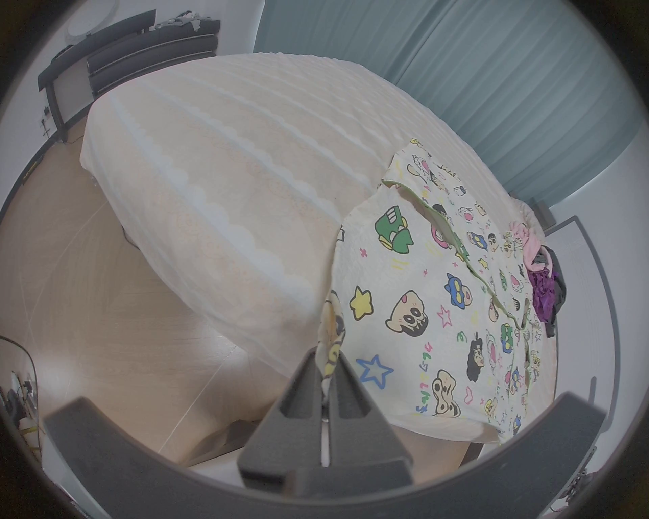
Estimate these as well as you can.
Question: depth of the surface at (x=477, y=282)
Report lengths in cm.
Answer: 20.8

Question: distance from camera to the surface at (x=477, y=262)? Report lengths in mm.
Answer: 228

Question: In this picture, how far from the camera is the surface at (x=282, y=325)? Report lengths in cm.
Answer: 12.3

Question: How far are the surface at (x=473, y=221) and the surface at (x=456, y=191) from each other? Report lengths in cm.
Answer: 7.2

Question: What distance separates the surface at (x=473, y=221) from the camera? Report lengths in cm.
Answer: 28.4

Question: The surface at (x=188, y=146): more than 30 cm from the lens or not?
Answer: no

